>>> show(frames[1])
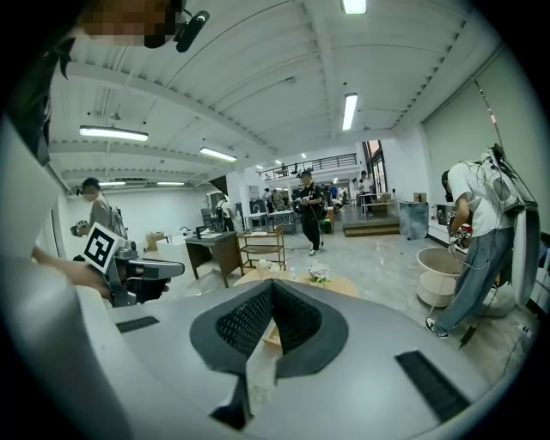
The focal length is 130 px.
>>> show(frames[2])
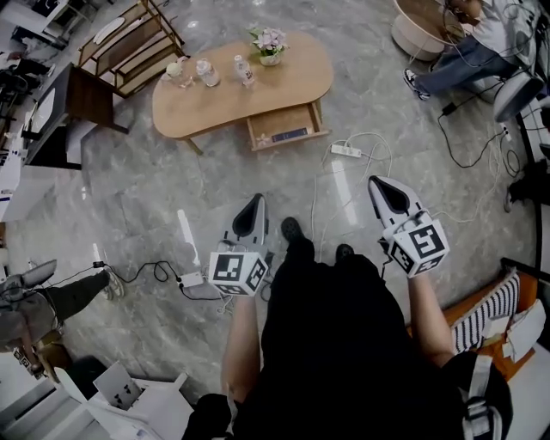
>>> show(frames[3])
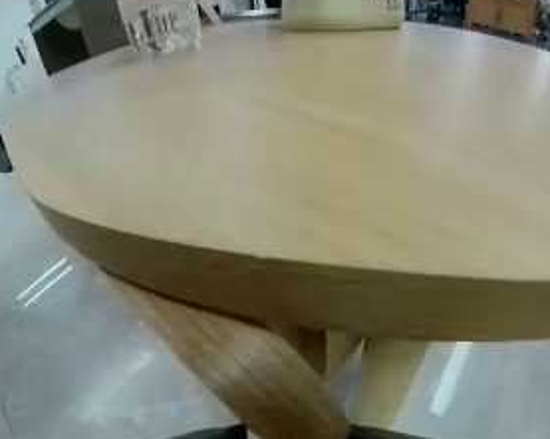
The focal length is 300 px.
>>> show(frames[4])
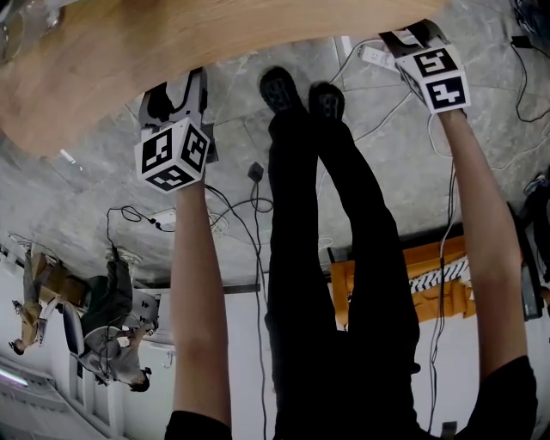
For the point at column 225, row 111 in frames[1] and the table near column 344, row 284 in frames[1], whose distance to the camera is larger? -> The point at column 225, row 111 in frames[1].
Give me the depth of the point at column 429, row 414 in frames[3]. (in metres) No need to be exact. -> About 0.4 meters.
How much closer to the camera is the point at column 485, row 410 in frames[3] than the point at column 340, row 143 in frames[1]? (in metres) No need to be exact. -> 2.8 meters.
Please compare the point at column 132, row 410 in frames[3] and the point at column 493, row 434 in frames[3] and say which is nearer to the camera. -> The point at column 493, row 434 in frames[3].
